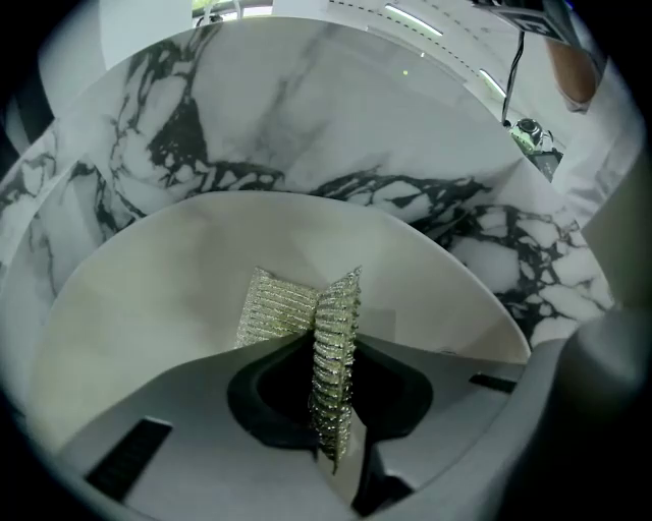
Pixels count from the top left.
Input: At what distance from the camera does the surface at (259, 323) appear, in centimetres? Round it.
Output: 11 centimetres
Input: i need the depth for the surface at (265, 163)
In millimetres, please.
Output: 76 millimetres
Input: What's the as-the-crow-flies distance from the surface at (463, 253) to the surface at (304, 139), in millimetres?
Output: 149 millimetres
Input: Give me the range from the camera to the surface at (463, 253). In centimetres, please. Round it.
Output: 11 centimetres
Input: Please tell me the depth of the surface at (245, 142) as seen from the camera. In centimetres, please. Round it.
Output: 6 centimetres
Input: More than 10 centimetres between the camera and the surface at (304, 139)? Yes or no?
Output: no
